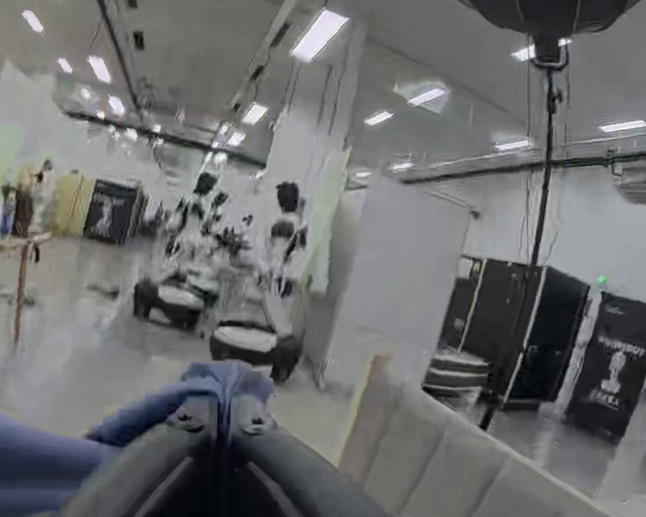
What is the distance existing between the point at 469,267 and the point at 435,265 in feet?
5.152

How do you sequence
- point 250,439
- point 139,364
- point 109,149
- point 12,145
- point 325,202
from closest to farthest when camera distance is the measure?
point 250,439 < point 139,364 < point 325,202 < point 12,145 < point 109,149

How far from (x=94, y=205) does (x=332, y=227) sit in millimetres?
4699

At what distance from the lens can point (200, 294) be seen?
3743 mm

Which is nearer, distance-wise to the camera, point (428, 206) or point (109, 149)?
point (428, 206)

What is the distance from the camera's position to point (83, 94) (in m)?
6.052

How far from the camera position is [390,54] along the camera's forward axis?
20.552 ft

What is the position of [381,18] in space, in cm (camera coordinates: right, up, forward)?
(110.9, 370.4, 523.4)

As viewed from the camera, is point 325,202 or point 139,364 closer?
point 139,364

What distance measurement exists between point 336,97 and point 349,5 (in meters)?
1.515

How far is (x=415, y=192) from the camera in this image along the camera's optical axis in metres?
3.055

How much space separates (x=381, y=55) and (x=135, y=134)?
4916 millimetres

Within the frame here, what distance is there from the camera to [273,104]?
668.9cm

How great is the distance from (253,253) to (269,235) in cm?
20.0

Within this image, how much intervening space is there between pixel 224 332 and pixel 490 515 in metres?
2.508

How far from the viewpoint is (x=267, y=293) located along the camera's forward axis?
2.944 m

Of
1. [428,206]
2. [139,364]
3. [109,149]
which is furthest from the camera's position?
[109,149]

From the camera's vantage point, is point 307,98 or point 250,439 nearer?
point 250,439

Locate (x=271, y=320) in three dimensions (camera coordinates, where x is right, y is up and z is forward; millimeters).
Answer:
(-397, -498, 2994)

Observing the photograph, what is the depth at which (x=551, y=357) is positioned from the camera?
3571 mm

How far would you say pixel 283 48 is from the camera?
19.335ft

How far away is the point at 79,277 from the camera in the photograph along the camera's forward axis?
3.847m

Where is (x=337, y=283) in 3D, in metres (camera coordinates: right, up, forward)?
(0.127, -0.212, 3.287)
